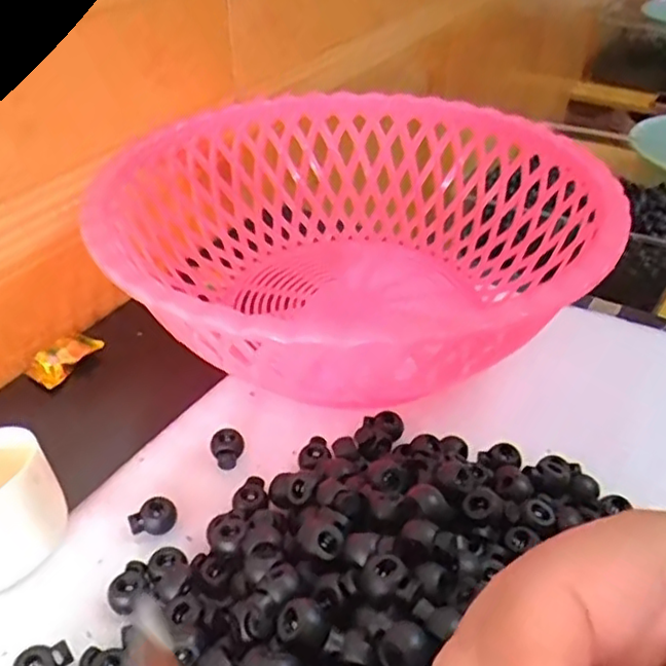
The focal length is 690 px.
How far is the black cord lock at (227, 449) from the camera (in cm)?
37.2
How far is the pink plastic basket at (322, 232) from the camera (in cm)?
44.9
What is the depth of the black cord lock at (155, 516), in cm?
33.5
